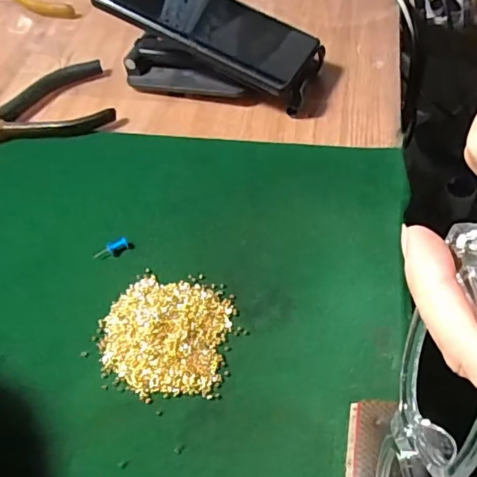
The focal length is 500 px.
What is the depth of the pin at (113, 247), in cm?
32.0
